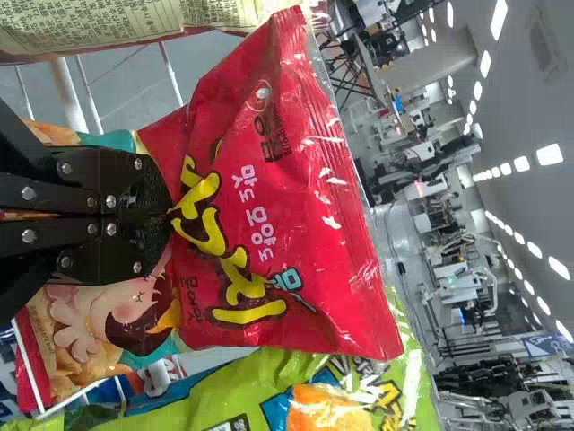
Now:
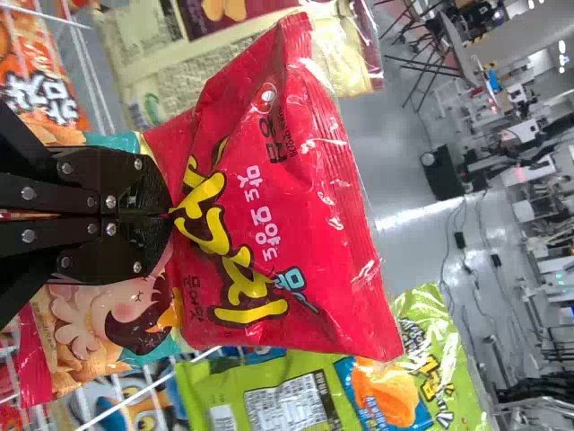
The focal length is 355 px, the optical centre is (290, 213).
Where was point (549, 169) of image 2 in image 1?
[442, 186]
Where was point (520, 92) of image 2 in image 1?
[419, 116]
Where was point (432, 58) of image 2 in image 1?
[347, 76]
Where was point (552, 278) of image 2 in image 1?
[446, 283]
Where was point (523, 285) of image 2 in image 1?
[423, 290]
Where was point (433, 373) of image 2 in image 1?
[394, 405]
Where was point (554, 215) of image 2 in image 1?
[446, 227]
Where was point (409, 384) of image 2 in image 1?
[365, 425]
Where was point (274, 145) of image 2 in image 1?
moved
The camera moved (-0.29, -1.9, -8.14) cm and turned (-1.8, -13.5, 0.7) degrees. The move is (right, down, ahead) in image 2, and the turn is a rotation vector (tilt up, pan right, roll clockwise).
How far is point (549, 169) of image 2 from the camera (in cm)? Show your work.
In image 1: (442, 186)
Lens distortion: small
With the camera's turn undone = (442, 186) rotated by (1.8, 13.5, -0.7) degrees = (555, 167)
Disparity in x = 555 - 549 = 6 px, too small to triangulate
Depth ≈ 562.5 cm
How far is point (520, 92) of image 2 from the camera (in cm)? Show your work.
In image 1: (419, 116)
Lens distortion: small
With the camera's turn undone = (419, 116) rotated by (1.8, 13.5, -0.7) degrees = (525, 88)
Disparity in x = 525 - 520 = 5 px, too small to triangulate
Depth ≈ 525.0 cm
